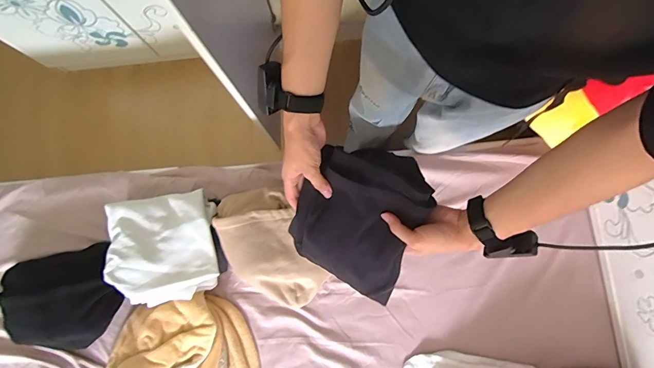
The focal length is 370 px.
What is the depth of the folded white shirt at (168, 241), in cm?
84.7
